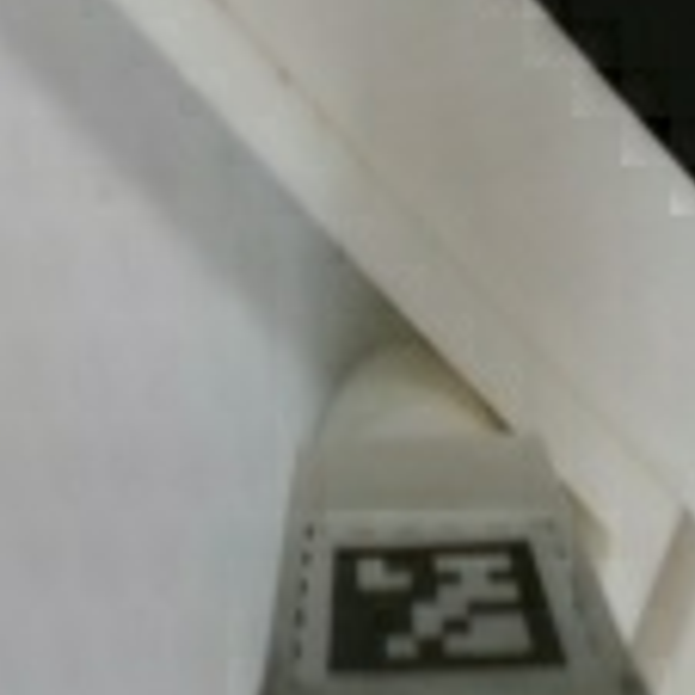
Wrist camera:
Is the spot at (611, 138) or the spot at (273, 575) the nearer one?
The spot at (611, 138)
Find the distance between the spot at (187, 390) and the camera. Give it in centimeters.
15.5 centimeters
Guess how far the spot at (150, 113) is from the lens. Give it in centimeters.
15.0 centimeters
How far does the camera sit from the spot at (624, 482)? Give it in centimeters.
12.9 centimeters
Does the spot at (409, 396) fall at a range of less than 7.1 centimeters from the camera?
No
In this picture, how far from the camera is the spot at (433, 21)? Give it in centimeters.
12.3 centimeters
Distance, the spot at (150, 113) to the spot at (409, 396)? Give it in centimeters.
4.7 centimeters
